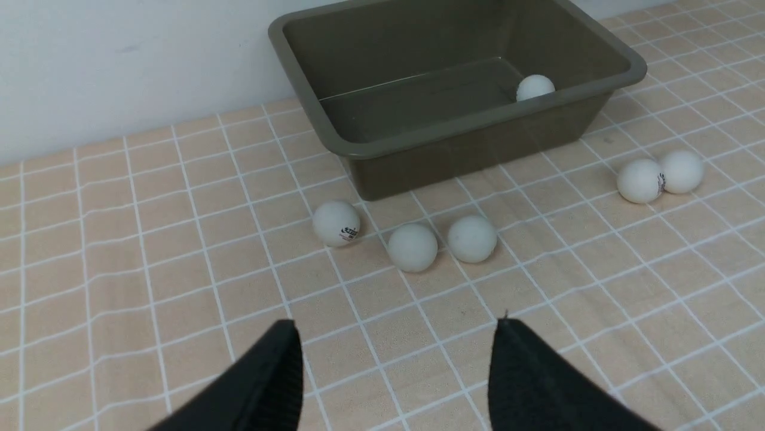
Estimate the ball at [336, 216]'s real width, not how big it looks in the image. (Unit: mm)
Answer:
39 millimetres.
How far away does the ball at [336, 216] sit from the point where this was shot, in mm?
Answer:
443 millimetres.
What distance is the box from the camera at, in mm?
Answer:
619 millimetres.
